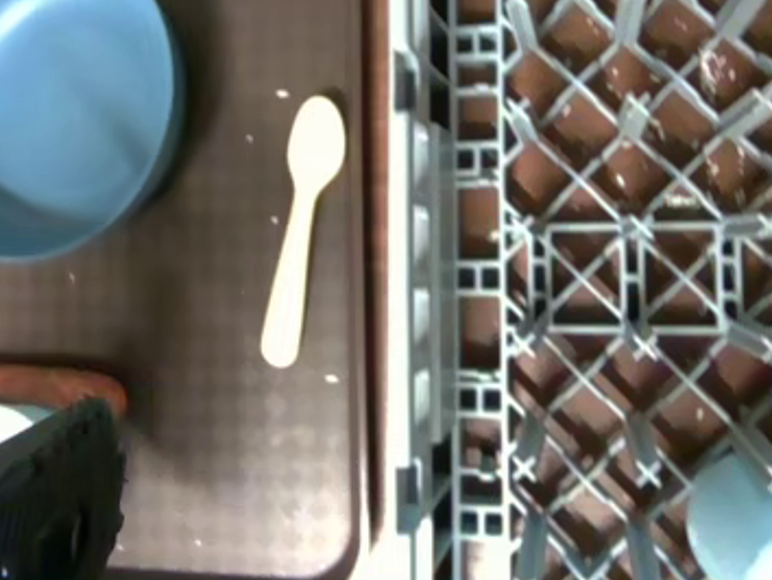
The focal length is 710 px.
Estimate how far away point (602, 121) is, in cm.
39.8
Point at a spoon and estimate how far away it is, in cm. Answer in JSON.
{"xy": [319, 134], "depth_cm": 42.3}
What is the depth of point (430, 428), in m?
0.347
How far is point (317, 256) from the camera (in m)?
0.425
